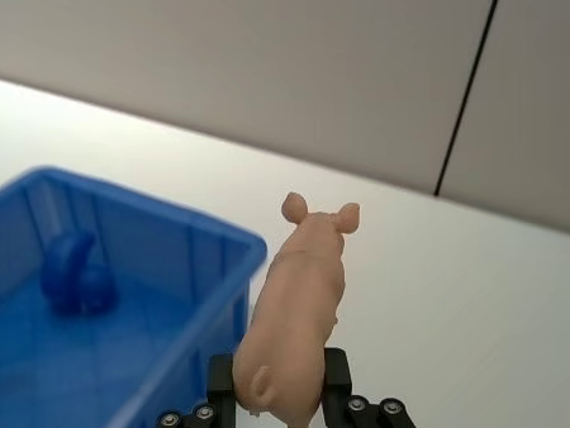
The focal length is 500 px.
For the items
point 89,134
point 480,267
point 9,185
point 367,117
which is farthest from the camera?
point 89,134

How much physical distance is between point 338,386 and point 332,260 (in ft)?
0.145

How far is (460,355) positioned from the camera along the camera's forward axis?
0.323 meters

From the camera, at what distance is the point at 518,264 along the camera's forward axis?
0.404 m

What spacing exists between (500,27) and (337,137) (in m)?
0.165

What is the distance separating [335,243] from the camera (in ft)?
0.602

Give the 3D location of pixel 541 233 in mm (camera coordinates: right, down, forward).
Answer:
(220, 17, 437)

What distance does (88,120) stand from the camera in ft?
1.786

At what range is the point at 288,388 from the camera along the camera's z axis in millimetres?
152

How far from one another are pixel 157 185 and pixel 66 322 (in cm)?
17.6

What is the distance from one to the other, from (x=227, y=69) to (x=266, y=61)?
1.75 inches

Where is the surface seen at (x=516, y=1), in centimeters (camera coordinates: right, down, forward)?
(16.8, -15.4, 37.7)

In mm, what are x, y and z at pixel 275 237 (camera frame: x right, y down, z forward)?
(-8, 20, 412)

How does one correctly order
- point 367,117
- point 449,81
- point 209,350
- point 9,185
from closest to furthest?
1. point 209,350
2. point 9,185
3. point 449,81
4. point 367,117

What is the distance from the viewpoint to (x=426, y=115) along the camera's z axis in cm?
44.6

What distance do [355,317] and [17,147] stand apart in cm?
38.1

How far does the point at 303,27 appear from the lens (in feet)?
1.475

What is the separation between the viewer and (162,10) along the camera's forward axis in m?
0.495

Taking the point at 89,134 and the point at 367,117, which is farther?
the point at 89,134

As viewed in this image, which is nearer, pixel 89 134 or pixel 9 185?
pixel 9 185

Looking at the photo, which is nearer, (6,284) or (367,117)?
(6,284)

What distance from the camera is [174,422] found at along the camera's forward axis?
0.459 ft

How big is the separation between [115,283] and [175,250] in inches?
2.37
